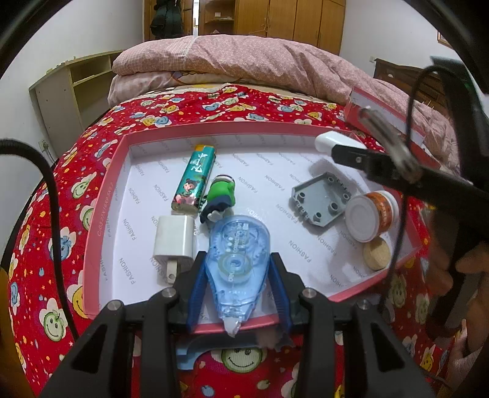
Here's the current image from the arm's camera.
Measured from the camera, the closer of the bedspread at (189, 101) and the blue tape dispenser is the blue tape dispenser.
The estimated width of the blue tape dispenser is 3 cm.
